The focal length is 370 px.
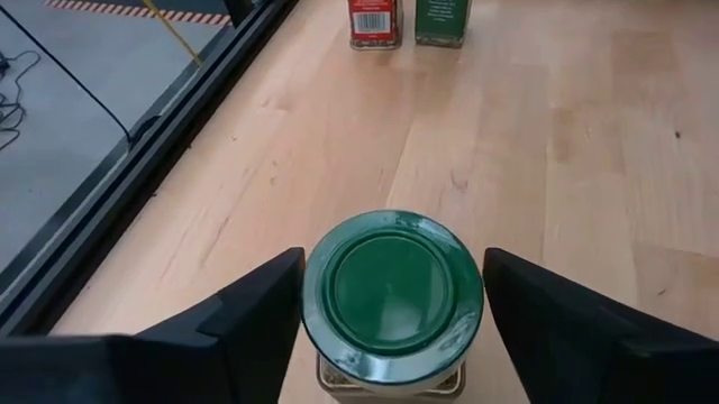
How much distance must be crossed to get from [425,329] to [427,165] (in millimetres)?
175

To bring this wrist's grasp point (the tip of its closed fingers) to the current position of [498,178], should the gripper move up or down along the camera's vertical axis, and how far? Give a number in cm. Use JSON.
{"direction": "up", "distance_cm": 3.6}

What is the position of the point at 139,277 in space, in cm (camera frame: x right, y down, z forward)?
(-13.1, 4.2, 21.2)

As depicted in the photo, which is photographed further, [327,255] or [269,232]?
[269,232]

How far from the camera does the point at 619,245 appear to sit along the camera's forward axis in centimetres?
20.0

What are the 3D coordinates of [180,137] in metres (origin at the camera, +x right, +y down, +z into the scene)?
(-0.134, -0.050, 0.266)

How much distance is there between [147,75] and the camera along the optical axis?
1769mm

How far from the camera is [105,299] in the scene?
20.6 cm

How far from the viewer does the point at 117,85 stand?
1742mm

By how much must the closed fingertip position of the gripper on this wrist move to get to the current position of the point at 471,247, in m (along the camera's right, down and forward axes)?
(0.052, 0.005, 0.097)

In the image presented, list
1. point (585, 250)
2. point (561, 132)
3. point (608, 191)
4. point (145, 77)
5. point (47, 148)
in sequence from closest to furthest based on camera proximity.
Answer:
point (585, 250), point (608, 191), point (561, 132), point (47, 148), point (145, 77)

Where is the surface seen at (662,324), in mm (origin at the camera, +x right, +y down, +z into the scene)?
(52, 21, 62)

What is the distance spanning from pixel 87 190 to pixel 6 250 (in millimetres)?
310

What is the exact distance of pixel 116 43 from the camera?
6.445 feet

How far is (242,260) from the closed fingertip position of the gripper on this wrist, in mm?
132

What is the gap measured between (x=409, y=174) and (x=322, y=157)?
6.1 cm

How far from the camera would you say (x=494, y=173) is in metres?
0.234

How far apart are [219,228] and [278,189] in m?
0.044

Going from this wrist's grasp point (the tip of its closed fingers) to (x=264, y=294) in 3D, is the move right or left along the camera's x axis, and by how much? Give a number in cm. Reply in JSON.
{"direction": "left", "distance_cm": 3.0}

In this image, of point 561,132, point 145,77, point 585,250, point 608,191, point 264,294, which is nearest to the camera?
point 264,294

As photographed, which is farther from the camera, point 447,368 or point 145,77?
point 145,77

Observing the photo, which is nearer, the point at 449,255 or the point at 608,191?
the point at 449,255

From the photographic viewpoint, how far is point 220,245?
220 mm

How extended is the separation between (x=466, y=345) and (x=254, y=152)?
22.1 centimetres

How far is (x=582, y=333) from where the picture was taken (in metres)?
0.066

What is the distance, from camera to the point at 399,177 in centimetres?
23.9
